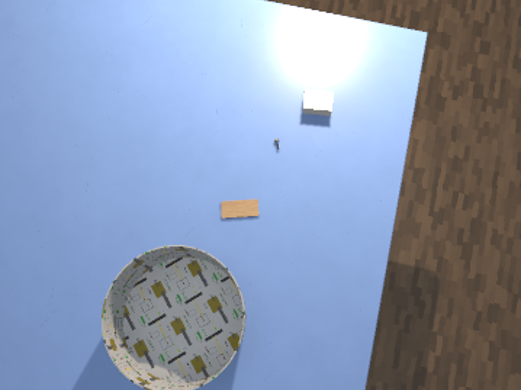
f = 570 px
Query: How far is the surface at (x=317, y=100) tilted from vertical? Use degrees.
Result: approximately 89°
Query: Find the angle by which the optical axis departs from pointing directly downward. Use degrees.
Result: approximately 13°
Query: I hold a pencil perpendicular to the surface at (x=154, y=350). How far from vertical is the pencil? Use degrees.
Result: approximately 0°
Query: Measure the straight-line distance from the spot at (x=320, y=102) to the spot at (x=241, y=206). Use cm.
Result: approximately 25.4 cm
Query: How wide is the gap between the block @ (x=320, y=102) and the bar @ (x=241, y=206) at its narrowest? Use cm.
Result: approximately 19.6 cm
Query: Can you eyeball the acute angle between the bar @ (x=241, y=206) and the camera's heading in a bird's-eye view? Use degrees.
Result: approximately 89°
